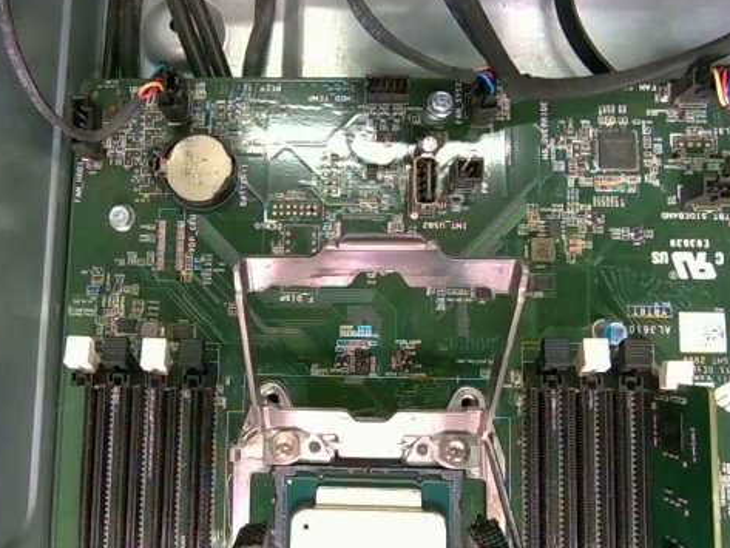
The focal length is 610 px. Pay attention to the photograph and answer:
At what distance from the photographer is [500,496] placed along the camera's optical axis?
0.169 m

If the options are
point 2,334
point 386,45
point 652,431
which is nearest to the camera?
point 2,334

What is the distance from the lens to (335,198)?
18.1cm

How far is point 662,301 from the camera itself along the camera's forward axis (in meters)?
0.180

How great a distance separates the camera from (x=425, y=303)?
178 millimetres

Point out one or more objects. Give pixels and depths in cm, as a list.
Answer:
- cpu cover (378,272): 17.9 cm
- green motherboard (599,215): 18.3 cm

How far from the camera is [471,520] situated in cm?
16.7

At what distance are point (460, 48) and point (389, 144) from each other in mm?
47

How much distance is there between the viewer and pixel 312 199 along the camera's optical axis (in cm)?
18.1

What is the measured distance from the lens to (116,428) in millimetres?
167

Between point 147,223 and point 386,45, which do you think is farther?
point 386,45

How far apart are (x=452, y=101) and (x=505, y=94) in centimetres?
1.6

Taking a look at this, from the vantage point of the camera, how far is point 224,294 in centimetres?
17.7

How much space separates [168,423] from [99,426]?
0.020 meters

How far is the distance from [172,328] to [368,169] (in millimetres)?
74

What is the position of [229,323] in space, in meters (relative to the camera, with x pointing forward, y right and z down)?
(0.176, -0.040, 0.014)

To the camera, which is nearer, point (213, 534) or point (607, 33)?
point (213, 534)

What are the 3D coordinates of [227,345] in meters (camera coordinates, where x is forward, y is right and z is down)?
(0.175, -0.040, 0.021)
